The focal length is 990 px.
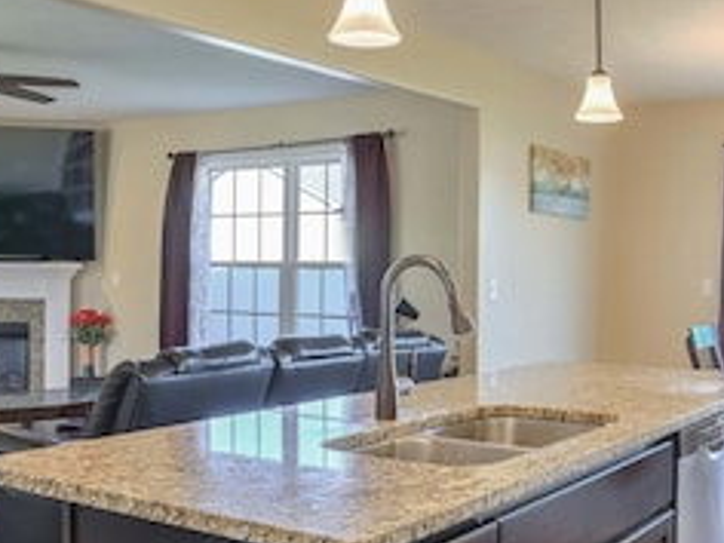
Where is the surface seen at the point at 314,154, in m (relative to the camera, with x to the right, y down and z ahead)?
(-0.32, -0.85, 7.36)

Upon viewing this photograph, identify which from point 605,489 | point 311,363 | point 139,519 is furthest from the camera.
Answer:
point 311,363

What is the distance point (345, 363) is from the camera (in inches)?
193

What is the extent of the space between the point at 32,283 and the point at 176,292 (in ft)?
4.50

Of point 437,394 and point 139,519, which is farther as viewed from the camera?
point 437,394

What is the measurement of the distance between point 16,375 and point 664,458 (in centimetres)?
714

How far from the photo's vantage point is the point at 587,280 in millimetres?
6835

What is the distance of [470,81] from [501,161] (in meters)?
0.55

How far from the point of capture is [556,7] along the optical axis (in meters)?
4.53

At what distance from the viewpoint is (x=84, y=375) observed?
28.5 ft

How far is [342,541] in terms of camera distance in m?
1.44

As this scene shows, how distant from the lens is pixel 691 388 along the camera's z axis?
3107mm

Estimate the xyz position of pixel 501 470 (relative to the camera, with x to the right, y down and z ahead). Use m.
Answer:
(0.27, 0.38, 1.89)

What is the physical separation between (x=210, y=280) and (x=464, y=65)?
3418 mm

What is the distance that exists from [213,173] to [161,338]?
139cm

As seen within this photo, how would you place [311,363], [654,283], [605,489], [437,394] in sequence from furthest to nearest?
[654,283], [311,363], [437,394], [605,489]

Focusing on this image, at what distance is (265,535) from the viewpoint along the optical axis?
1.53m

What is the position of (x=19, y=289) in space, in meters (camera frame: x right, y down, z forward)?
(-2.76, 0.15, 8.61)

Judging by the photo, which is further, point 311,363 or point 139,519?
point 311,363

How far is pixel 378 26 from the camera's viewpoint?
2505 mm

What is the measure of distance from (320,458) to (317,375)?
272 centimetres

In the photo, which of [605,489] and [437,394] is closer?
[605,489]

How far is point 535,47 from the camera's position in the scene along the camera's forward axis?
211 inches
